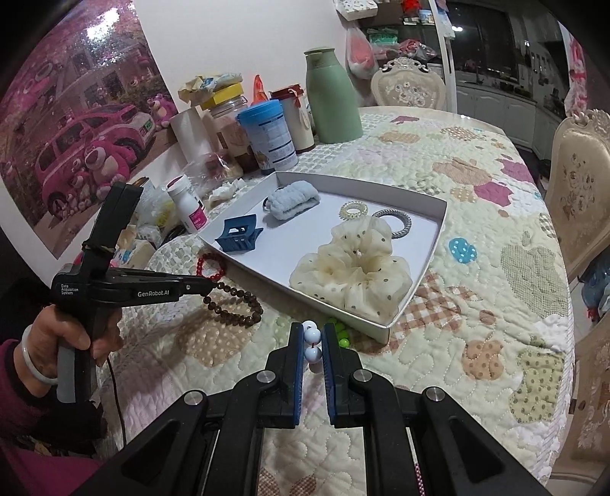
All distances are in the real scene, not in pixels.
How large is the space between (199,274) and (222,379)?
184 millimetres

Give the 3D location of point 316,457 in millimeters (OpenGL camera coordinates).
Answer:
(8, -160, -156)

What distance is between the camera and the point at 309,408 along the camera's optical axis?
0.189m

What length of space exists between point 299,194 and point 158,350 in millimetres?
323

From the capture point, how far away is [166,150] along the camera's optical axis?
1.646 feet

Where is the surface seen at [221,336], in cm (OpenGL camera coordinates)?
(-10.4, -7.9, -26.6)

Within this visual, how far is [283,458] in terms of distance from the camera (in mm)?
160

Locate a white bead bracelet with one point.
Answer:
(313,355)

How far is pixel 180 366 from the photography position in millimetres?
250

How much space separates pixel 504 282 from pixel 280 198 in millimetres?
339

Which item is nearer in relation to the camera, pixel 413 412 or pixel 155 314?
pixel 413 412

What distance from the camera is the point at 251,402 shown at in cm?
6.7

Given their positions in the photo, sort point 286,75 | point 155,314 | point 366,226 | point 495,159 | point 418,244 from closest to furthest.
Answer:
point 366,226 → point 418,244 → point 155,314 → point 495,159 → point 286,75

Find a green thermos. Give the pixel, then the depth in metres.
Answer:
(334, 95), 0.480 metres

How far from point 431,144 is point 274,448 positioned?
0.660 metres

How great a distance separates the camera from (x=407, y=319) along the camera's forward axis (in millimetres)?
221

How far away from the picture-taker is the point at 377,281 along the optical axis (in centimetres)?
22.2

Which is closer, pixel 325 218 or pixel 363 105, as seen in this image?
pixel 325 218

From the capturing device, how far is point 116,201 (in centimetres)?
13.7

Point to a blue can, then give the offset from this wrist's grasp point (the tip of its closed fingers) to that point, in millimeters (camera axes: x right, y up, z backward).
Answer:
(269, 137), offset (-85, 334, -333)
